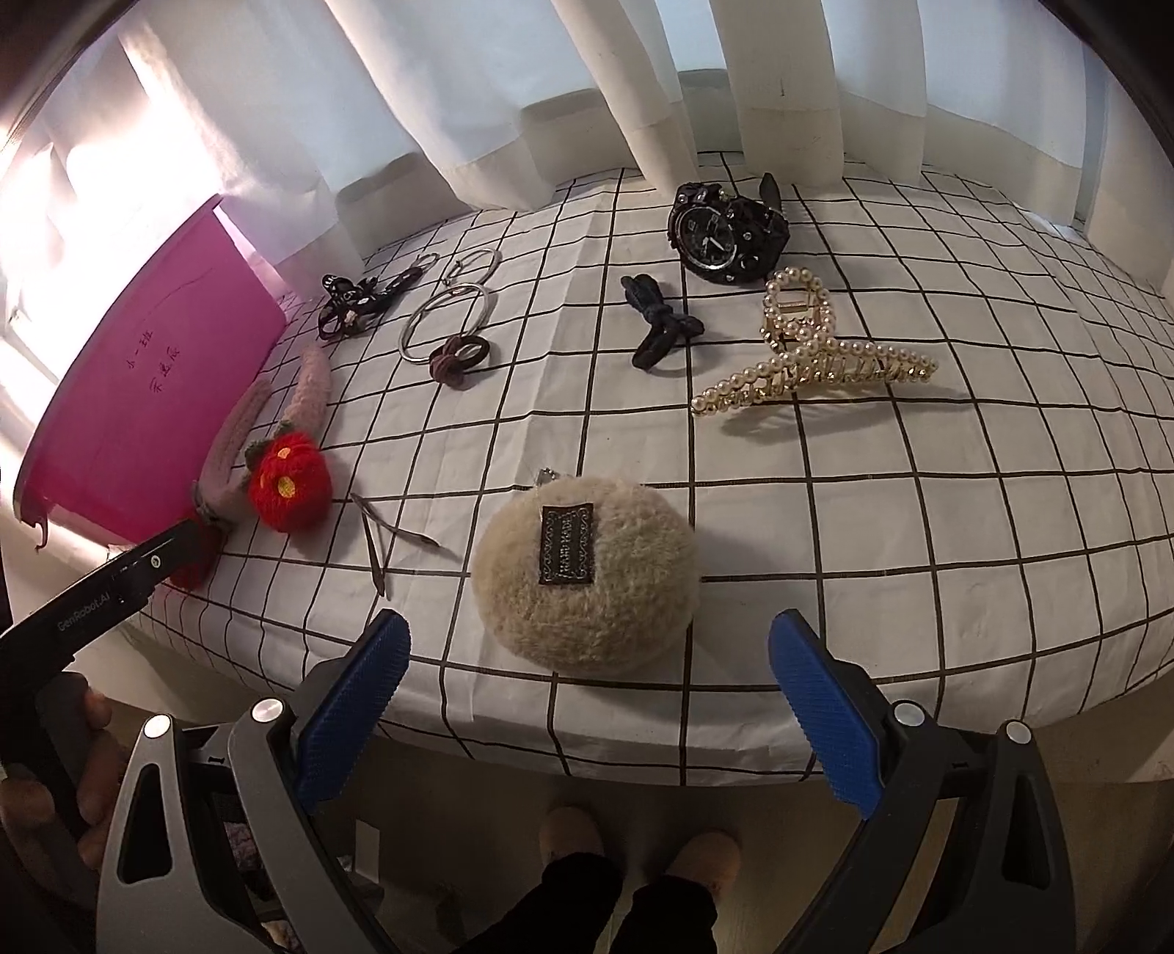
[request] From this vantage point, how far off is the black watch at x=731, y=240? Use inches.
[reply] 7.7 inches
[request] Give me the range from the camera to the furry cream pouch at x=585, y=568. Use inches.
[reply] 5.1 inches
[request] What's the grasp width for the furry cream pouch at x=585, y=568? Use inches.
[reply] 2.9 inches
